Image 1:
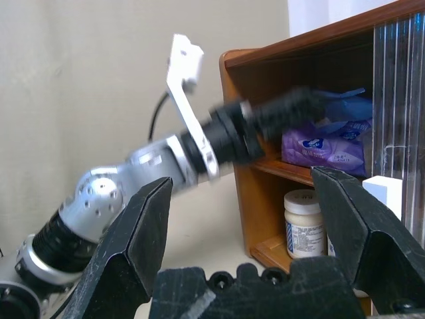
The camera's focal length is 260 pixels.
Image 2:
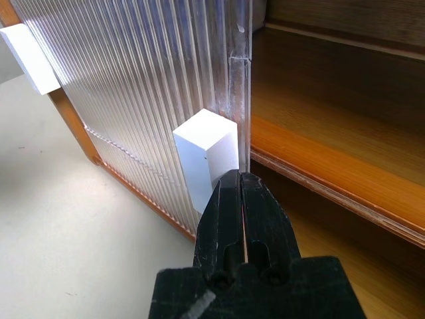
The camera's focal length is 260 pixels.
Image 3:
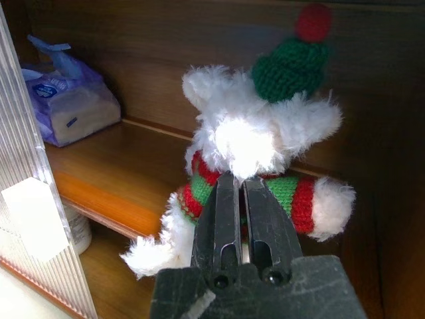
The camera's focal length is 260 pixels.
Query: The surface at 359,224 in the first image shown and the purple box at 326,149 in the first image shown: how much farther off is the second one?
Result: 21.3 centimetres
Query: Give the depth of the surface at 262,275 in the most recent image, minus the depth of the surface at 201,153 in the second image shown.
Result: -3.8 centimetres
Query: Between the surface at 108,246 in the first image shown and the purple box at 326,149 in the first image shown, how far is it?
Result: 26.6 centimetres
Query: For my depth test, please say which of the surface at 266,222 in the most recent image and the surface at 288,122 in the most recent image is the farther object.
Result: The surface at 288,122 in the most recent image
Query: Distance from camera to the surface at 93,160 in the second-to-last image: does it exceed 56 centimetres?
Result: No
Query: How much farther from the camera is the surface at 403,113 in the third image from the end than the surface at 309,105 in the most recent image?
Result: 6.6 centimetres
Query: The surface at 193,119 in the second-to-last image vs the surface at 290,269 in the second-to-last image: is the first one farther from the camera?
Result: Yes
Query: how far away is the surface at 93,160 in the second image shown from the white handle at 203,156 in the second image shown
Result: 29.6 centimetres
